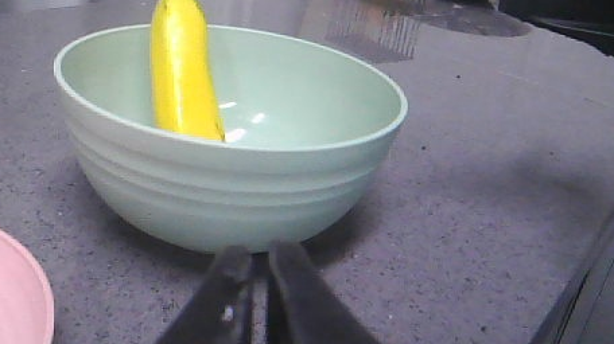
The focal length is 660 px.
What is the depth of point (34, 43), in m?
0.65
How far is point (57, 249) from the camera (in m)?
0.36
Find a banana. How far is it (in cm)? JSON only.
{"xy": [185, 100], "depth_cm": 41.0}
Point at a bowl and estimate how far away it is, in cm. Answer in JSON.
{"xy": [314, 117], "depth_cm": 45.3}
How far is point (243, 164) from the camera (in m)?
0.30
